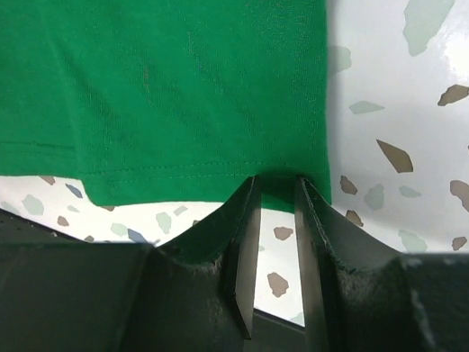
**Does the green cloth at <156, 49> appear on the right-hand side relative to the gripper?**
No.

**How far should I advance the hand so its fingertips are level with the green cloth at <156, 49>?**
Around 0.032 meters.

